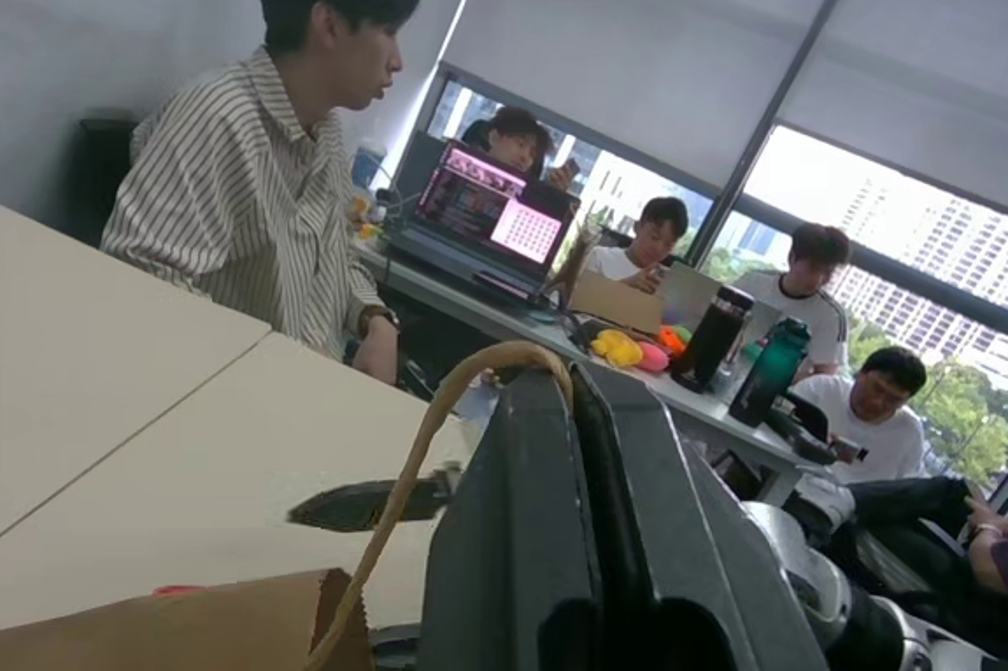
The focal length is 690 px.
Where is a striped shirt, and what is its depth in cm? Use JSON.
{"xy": [234, 200], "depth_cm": 84.9}
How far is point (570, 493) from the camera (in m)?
0.07
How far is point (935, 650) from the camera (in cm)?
33.8
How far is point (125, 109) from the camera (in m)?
0.92
